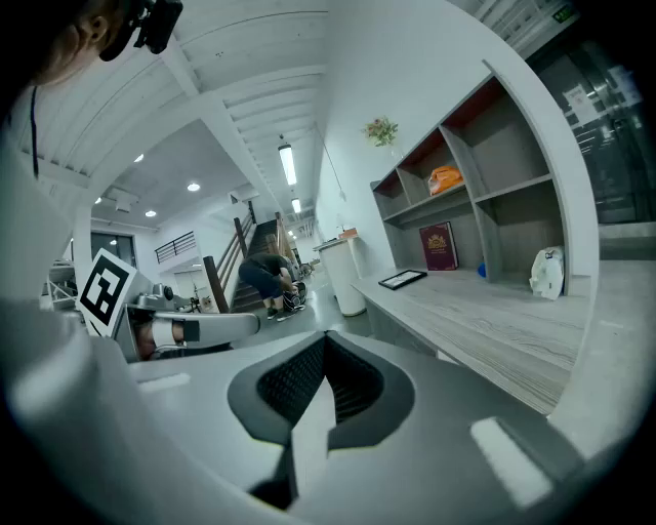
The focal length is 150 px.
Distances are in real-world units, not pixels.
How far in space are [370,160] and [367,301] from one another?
3.431 ft

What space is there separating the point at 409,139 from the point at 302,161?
2727 mm

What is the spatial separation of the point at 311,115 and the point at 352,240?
193.2 centimetres

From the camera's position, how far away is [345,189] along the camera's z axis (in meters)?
1.794

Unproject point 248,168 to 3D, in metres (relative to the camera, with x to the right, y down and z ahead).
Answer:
(-1.365, -1.535, 2.256)

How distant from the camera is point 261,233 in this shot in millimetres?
4148

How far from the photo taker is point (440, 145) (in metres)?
0.465

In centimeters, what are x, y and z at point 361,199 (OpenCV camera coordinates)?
(32.8, -59.2, 147.5)

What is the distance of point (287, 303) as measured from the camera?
6.940 feet

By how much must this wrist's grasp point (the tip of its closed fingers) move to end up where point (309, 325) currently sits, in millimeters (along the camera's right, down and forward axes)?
(-198, 652, 1435)

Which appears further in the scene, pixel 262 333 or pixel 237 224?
pixel 237 224

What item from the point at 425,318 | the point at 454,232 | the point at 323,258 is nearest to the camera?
the point at 425,318

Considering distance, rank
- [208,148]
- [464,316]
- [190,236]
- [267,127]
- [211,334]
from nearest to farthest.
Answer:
[211,334] → [464,316] → [267,127] → [208,148] → [190,236]

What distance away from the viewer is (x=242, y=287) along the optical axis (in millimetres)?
3274

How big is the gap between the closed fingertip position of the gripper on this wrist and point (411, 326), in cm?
35.1

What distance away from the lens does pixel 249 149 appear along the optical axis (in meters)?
2.013

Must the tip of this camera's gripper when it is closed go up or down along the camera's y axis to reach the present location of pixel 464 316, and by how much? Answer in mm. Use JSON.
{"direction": "down", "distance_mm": 87}

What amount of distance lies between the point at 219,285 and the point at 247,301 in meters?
0.657

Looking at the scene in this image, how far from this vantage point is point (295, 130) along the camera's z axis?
1.945 m

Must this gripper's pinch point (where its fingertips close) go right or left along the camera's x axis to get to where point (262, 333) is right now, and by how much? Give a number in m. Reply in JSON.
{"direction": "left", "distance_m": 0.758}

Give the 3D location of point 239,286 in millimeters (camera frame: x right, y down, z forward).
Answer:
(-2119, 668, 3352)

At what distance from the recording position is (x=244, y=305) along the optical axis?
288.6 cm

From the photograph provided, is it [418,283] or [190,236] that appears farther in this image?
[190,236]

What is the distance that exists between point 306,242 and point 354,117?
3746 mm

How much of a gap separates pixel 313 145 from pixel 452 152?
274.0cm

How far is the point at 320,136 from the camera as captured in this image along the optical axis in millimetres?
1956

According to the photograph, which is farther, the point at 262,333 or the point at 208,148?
the point at 208,148
